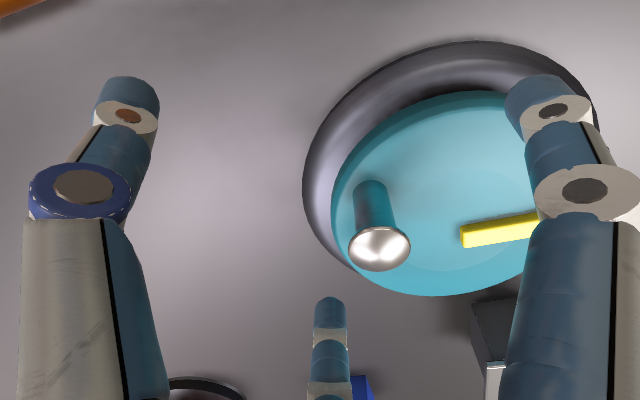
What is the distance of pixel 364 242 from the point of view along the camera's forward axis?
0.456ft

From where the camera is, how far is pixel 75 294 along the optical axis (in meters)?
0.05

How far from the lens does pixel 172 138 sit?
0.668 ft

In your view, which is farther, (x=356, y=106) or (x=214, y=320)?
(x=214, y=320)

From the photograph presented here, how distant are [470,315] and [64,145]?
358mm

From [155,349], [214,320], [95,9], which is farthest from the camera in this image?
[214,320]

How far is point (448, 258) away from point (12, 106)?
288 millimetres

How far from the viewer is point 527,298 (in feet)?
0.19

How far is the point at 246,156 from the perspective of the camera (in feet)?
0.69

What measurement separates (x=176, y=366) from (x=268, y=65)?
37.5 centimetres

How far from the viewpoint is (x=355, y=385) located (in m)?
0.37

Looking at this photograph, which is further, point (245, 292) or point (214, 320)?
point (214, 320)

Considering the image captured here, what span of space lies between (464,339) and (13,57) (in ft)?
1.38

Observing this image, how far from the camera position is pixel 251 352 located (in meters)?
0.36

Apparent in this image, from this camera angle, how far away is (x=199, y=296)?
0.987ft

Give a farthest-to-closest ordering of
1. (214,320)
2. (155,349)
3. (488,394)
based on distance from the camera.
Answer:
(214,320)
(488,394)
(155,349)

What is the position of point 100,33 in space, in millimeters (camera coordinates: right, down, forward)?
(-116, -88, 168)

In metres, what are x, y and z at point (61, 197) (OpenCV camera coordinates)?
(-0.052, -0.001, 0.064)

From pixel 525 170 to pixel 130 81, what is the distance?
0.603 ft

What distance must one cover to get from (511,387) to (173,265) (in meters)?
0.28

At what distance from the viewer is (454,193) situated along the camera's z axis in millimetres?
177

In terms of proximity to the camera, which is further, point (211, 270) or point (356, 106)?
point (211, 270)

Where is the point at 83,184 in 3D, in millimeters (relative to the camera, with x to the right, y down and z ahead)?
(-51, -3, 68)
